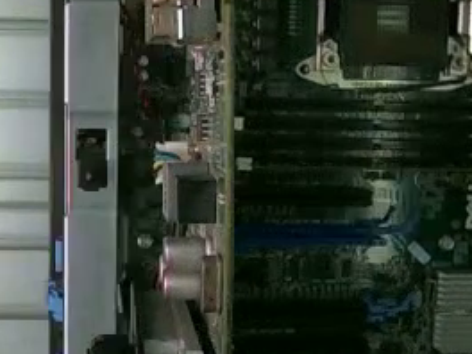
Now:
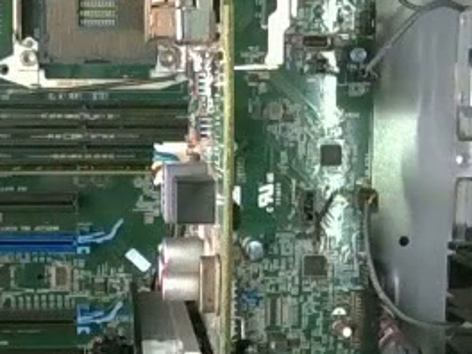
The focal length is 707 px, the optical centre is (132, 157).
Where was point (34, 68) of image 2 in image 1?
[334, 69]
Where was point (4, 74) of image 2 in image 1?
[304, 73]
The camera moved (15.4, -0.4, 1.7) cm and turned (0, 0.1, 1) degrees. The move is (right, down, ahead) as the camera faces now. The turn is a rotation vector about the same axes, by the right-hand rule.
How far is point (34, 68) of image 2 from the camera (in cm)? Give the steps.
In image 1: (334, 69)
Lens distortion: small
With the camera's turn undone = (334, 69) rotated by (0, -0.1, -1) degrees = (331, 66)
Shift in x = 331 - 34 = 297 px
Pixels from centre = 331 - 132 = 199 px
Depth = (focal length * move right - pixels from centre * move ahead) / shift = (707 * 15.4 - 199 * 1.7) / 297 = (10887.8 - 338.3) / 297 = 10549.5 / 297 = 35.5 cm
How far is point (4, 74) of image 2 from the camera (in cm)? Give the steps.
In image 1: (304, 73)
Lens distortion: small
With the camera's turn undone = (304, 73) rotated by (0, -0.1, -1) degrees = (301, 70)
Shift in x = 301 - 4 = 297 px
Pixels from centre = 301 - 132 = 169 px
Depth = (focal length * move right - pixels from centre * move ahead) / shift = (707 * 15.4 - 169 * 1.7) / 297 = (10887.8 - 287.3) / 297 = 10600.5 / 297 = 35.7 cm
